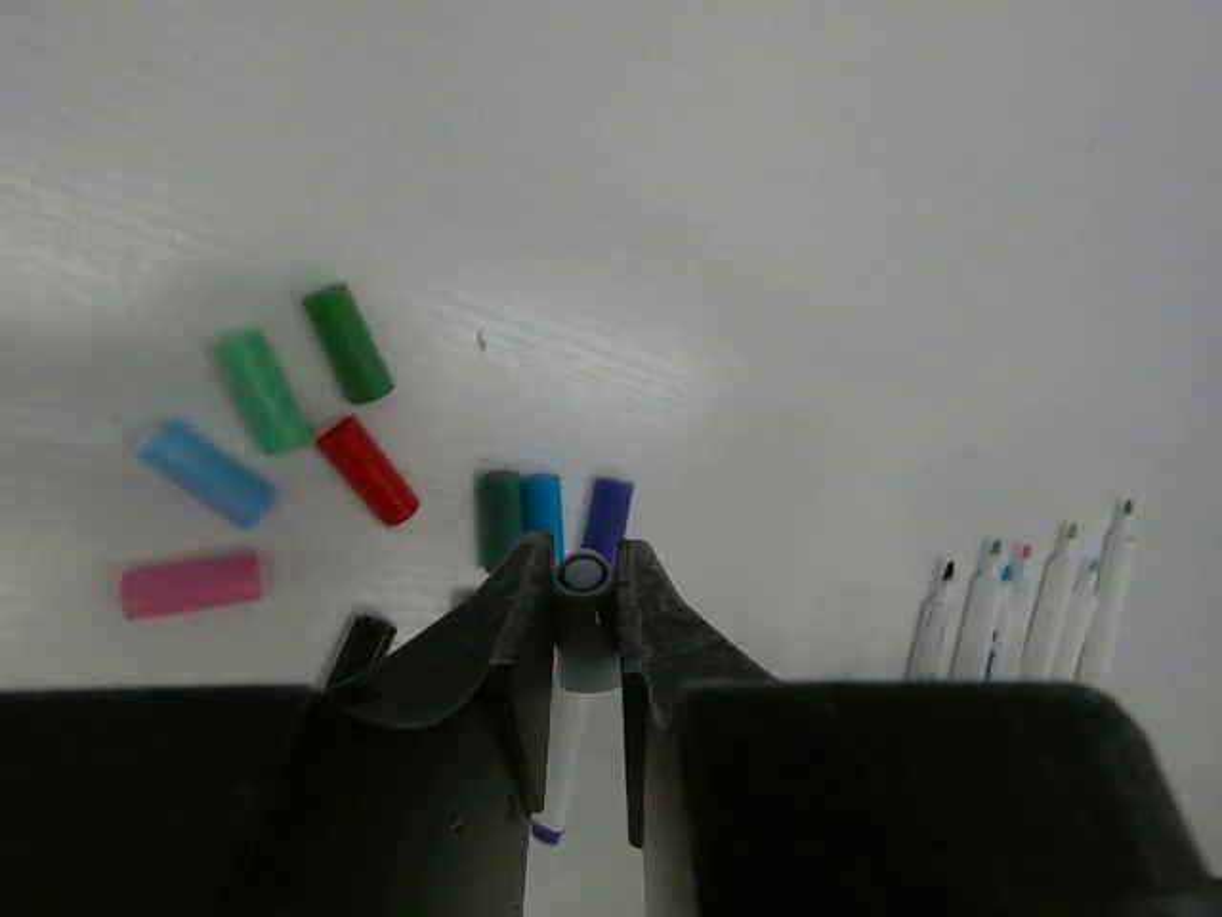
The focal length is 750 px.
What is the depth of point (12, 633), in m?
0.169
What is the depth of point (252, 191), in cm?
17.8
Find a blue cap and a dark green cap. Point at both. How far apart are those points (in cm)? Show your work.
Blue cap: pixel (176, 449), depth: about 17.4 cm
Dark green cap: pixel (340, 329), depth: about 18.6 cm
Difference across the image: about 4.6 cm
Depth difference = 18.6 - 17.4 = 1.2 cm
Straight-line distance = sqrt(difference across the image^2 + depth difference^2) = sqrt(4.6^2 + 1.2^2) = 4.8 cm
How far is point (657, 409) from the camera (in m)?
0.246
